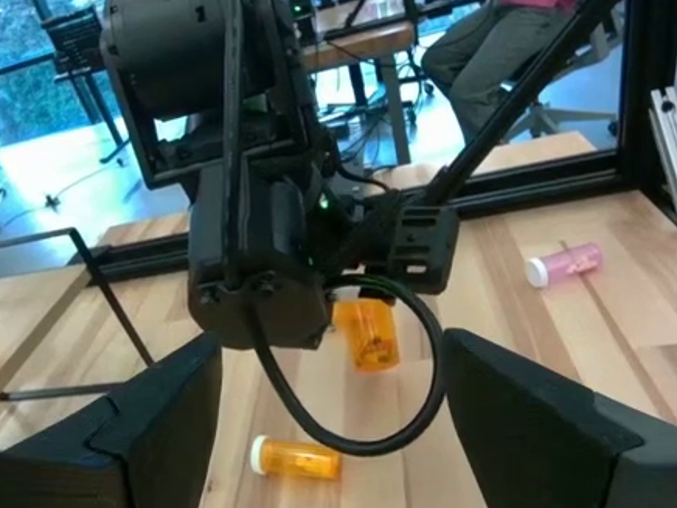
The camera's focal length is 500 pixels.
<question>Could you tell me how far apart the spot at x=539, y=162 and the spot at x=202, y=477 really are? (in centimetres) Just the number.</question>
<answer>63.9</answer>
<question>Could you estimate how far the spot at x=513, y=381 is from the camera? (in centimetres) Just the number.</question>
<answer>8.1</answer>
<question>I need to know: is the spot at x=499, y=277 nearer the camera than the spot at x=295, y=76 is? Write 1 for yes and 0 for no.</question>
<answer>0</answer>
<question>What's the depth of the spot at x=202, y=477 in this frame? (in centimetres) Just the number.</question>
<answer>8.9</answer>
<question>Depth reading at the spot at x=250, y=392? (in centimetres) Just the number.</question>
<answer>44.9</answer>
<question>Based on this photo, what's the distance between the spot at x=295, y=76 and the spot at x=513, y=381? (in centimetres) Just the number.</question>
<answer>17.5</answer>
